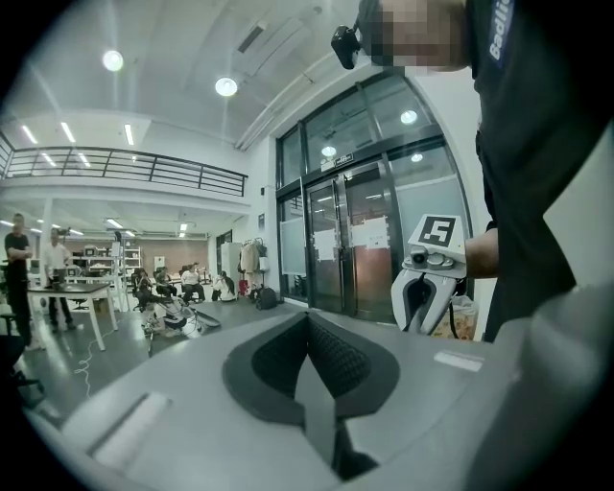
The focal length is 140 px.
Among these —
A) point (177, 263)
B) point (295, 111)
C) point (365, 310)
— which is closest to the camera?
point (365, 310)

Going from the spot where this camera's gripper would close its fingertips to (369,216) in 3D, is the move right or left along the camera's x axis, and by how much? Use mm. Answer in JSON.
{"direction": "right", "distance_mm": 942}

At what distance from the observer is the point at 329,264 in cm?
253.5

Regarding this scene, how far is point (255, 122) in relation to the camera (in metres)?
3.078

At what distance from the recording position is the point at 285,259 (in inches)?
133.51

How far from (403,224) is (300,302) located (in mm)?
2414

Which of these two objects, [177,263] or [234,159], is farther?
[177,263]

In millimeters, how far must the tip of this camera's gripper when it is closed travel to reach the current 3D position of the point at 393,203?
2139

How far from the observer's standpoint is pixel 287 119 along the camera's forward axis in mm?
2997

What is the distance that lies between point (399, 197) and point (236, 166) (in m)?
4.476

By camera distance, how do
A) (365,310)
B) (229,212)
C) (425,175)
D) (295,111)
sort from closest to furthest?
(425,175) → (365,310) → (295,111) → (229,212)

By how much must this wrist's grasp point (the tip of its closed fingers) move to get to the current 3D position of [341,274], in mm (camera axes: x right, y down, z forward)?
(577, 485, 2246)

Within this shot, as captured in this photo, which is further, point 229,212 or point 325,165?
point 229,212

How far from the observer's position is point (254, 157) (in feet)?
12.876

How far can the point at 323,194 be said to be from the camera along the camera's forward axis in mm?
2623

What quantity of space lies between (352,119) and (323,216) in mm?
2061

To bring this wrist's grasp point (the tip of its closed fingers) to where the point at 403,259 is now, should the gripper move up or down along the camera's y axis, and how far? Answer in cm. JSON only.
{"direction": "down", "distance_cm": 16.8}

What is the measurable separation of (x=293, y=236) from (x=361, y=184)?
178.0 cm

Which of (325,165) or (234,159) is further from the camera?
(234,159)

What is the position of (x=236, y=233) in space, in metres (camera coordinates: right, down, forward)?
(-2.393, -0.316, 4.704)

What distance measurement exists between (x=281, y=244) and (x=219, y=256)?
4847 mm

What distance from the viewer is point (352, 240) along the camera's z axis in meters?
2.234

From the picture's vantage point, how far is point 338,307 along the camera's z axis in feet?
7.879

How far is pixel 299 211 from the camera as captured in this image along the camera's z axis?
10.284ft

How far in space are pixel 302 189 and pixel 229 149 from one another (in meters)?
3.149

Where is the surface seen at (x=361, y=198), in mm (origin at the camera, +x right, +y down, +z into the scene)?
(859, -683, 2132)

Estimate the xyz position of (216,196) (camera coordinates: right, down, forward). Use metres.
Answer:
(-2.290, -1.192, 3.269)
